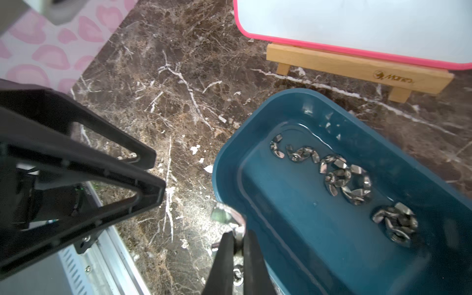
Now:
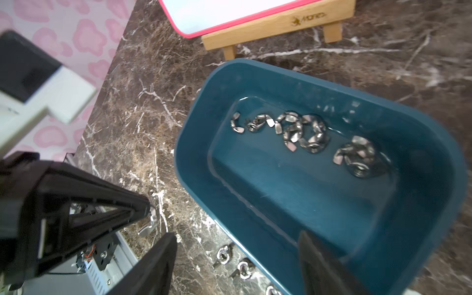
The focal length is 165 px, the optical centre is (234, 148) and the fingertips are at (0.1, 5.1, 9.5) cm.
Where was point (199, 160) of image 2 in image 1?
[231, 172]
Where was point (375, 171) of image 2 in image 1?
[410, 241]
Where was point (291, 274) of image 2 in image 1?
out of view
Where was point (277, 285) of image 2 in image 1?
out of view
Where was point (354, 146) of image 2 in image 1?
[398, 213]
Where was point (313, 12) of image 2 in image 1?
[402, 75]
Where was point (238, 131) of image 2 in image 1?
[278, 155]
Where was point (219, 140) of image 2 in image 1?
[254, 157]
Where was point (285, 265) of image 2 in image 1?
out of view
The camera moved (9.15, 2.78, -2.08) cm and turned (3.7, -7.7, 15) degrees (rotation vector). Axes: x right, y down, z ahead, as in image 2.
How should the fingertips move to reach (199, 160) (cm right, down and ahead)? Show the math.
Same point in image 1: (231, 172)
Lens distortion: small
Corrected for the turn = (231, 172) rotated by (-3.7, 7.7, -15) degrees = (261, 180)
Shift in x = 261 - 199 = 62 px
Pixels from centre = 261 - 234 = 27 px
Depth = (focal length * move right - pixels from centre * move ahead) / shift = (165 * 9.15 - 27 * (-2.08)) / 62 = (1509.75 - (-56.16)) / 62 = 1565.91 / 62 = 25.3 cm
Right of the camera = (x - centre x) * depth / focal length = (199 - 234) * 25.3 / 165 = -5.4 cm
Down from the camera = (y - centre y) * depth / focal length = (160 - 148) * 25.3 / 165 = 1.8 cm
Offset = (right, down, depth) - fingertips = (-5.4, 1.8, 25.3) - (0.1, 5.1, 9.5) = (-5.5, -3.3, 15.8) cm
Between the fingers? no
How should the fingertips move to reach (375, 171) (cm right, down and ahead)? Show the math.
Same point in image 1: (410, 241)
Lens distortion: small
Corrected for the turn = (410, 241) rotated by (-3.7, 7.7, -15) degrees = (499, 211)
Shift in x = 499 - 375 = 124 px
Pixels from centre = 499 - 234 = 265 px
Depth = (focal length * move right - pixels from centre * move ahead) / shift = (165 * 9.15 - 265 * (-2.08)) / 124 = (1509.75 - (-551.2)) / 124 = 2060.95 / 124 = 16.6 cm
Right of the camera = (x - centre x) * depth / focal length = (375 - 234) * 16.6 / 165 = 14.2 cm
Down from the camera = (y - centre y) * depth / focal length = (171 - 148) * 16.6 / 165 = 2.3 cm
Offset = (right, down, depth) - fingertips = (14.2, 2.3, 16.6) - (0.1, 5.1, 9.5) = (14.1, -2.8, 7.1) cm
Between the fingers? no
